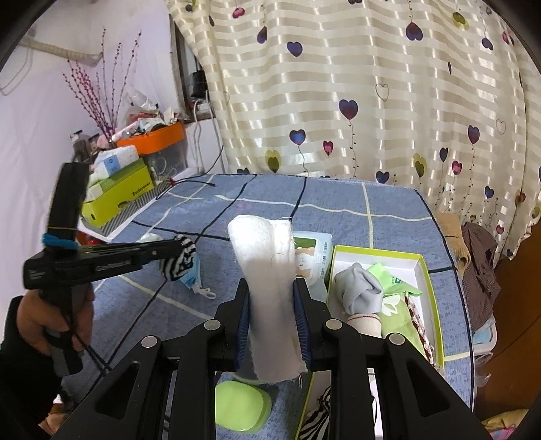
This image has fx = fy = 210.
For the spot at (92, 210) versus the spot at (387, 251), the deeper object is the spot at (92, 210).
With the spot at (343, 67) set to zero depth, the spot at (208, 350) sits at -39.3 cm.
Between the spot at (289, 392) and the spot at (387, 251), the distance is 24.6 cm.
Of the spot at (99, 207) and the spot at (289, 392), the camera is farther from the spot at (99, 207).
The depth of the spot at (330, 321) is 7.7 cm.
